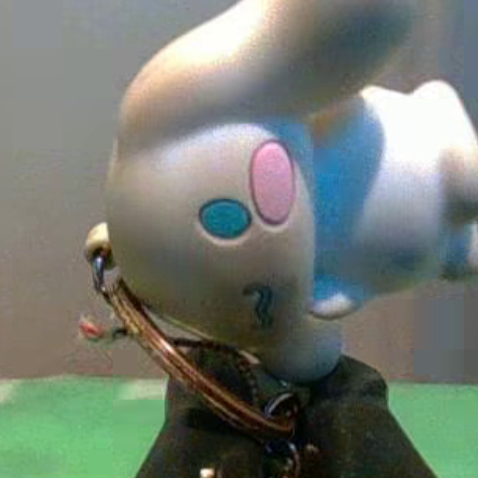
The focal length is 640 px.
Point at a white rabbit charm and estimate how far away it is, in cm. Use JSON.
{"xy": [282, 166], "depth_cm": 7.2}
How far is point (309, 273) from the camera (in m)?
0.08
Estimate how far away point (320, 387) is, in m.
0.09
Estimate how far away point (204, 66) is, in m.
0.07
